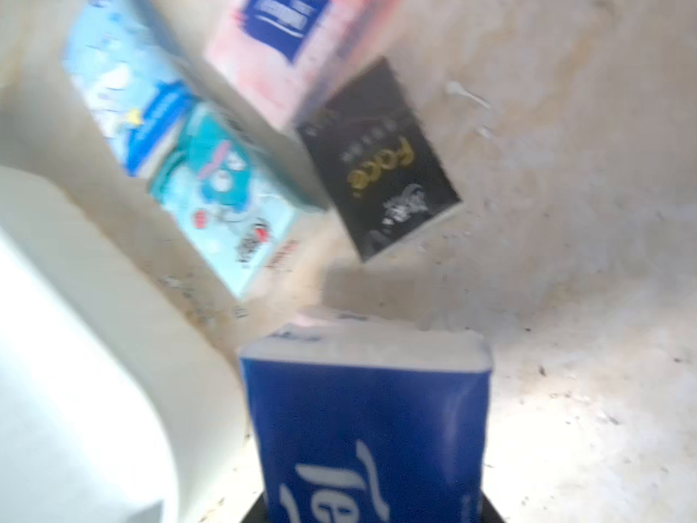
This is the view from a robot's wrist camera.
If I'm facing the camera, should I look to my right or left of the black packet near (379, 169) to find the light blue cartoon packet near (121, 48)?
Answer:
right
To close the gap between the black packet near (379, 169) and the light blue cartoon packet near (121, 48) by moving only the black packet near (379, 169), which way should the arm slide it in the image, left or right?
Answer:
left
